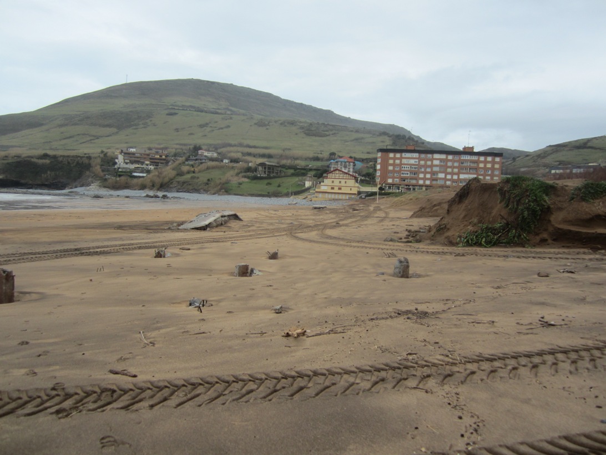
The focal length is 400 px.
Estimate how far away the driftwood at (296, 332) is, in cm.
387.7
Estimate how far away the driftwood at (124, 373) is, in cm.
299.0
